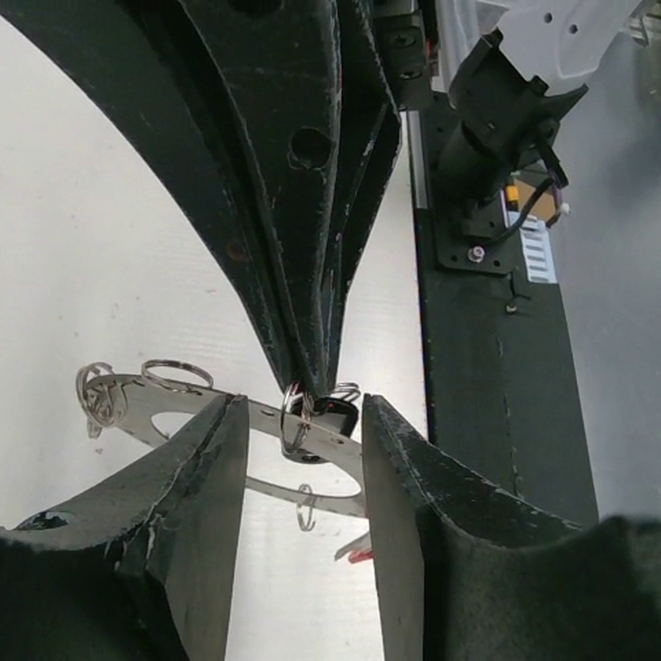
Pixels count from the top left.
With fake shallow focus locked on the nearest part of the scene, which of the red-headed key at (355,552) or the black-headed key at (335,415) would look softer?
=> The red-headed key
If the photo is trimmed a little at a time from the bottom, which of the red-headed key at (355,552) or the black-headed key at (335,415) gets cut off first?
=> The red-headed key
